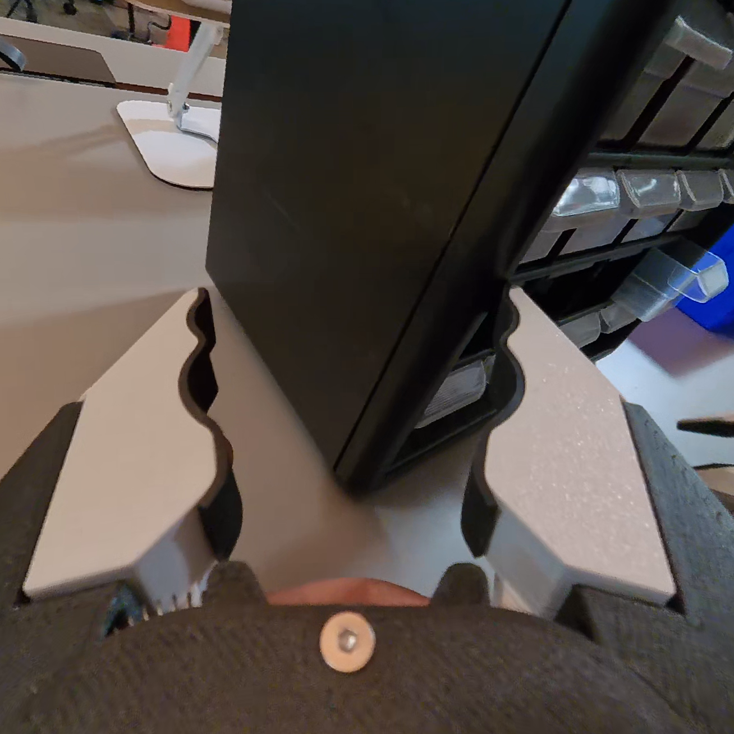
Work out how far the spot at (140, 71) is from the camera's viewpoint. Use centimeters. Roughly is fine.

49 cm or so.

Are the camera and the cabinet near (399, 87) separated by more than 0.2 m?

No.

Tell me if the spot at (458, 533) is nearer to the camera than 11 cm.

No.

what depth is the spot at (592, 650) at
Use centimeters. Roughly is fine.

5 cm or so.

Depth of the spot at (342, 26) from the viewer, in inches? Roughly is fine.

5 in or so.

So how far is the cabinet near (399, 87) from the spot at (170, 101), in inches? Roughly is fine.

My estimate is 14 in.

